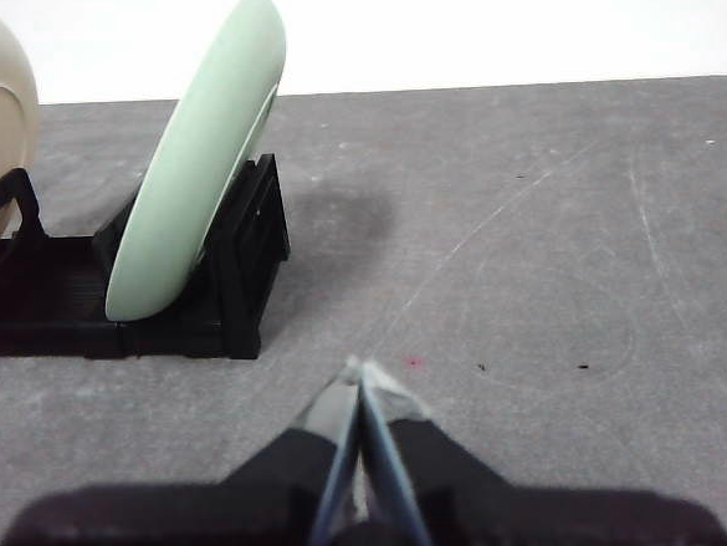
Let me know the depth of the surface at (13,483). -> Close to 0.260 meters.
Is it the surface at (479,172) or the surface at (201,292) that's closer to the camera? -> the surface at (201,292)
From this vantage point, how far off is the surface at (643,121)? -> I'd estimate 0.579 meters.
Report the depth value at the surface at (113,435). -> 0.280 meters, roughly.
Depth estimate for the surface at (81,336), please. -> 0.324 meters.
Give the depth of the surface at (568,149) relative to the camera. -> It's roughly 0.535 meters from the lens.
